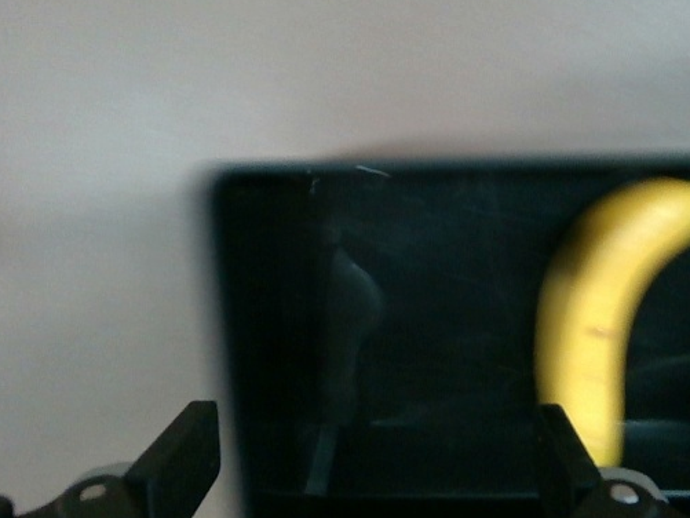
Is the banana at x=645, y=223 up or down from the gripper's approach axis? Up.
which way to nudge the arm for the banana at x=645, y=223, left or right Right.
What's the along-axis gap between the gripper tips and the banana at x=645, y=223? 4.5 in.
